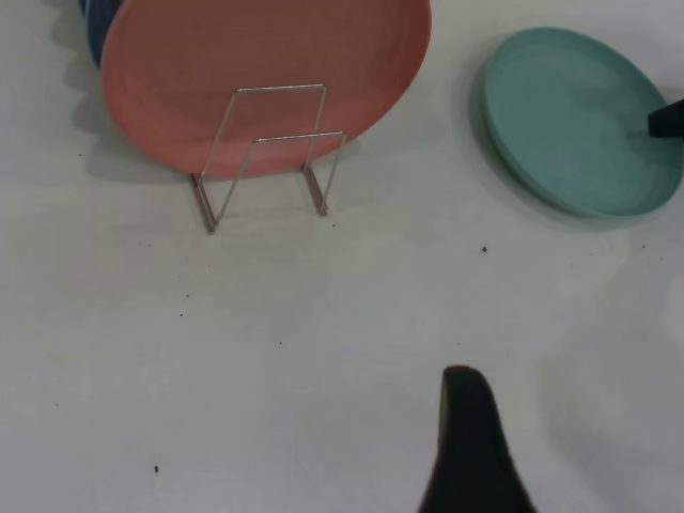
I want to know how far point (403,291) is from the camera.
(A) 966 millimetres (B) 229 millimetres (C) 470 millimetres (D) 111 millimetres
C
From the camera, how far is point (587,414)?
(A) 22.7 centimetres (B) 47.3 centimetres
B
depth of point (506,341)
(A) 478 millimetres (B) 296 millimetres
A
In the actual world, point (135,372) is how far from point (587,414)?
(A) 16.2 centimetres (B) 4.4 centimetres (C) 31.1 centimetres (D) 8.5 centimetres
C
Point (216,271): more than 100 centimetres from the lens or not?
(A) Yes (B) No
B
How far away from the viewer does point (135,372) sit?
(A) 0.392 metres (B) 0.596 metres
A
